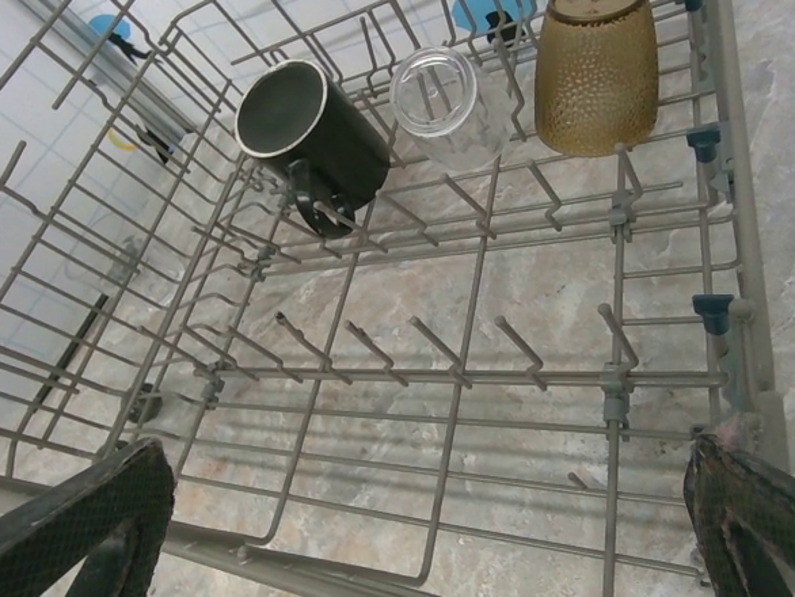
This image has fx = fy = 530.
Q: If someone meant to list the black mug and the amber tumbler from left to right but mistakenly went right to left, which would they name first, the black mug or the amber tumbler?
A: the amber tumbler
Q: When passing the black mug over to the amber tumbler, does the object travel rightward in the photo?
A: yes
